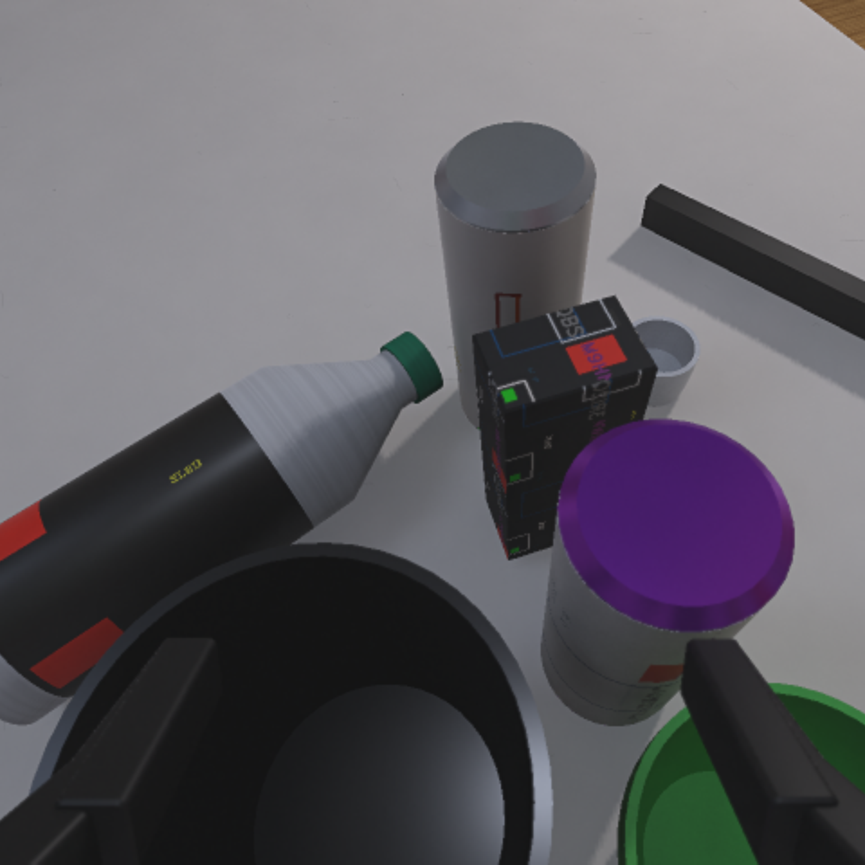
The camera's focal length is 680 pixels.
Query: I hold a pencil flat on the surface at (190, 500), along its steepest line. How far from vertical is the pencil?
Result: 61°
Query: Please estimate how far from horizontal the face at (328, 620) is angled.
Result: 87°
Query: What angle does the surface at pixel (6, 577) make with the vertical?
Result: 81°
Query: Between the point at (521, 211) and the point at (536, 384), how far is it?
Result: 5.5 cm
